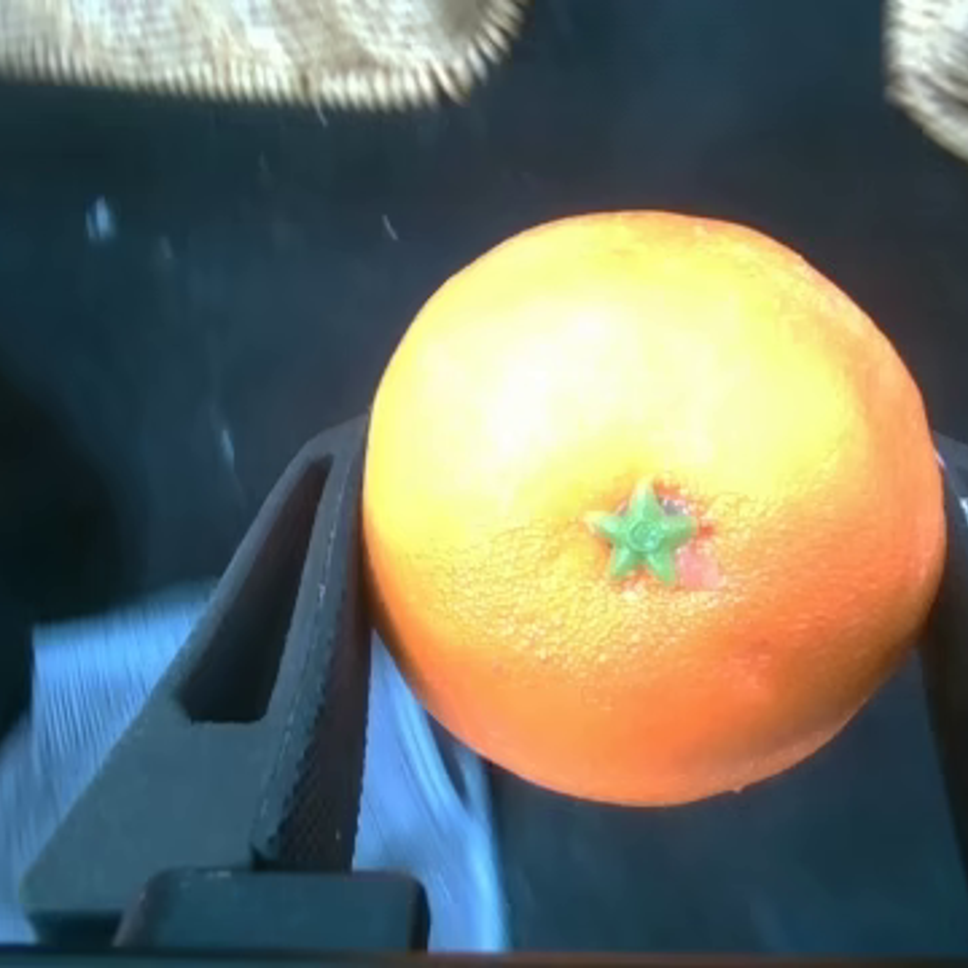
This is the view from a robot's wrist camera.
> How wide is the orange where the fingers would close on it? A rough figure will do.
about 0.07 m
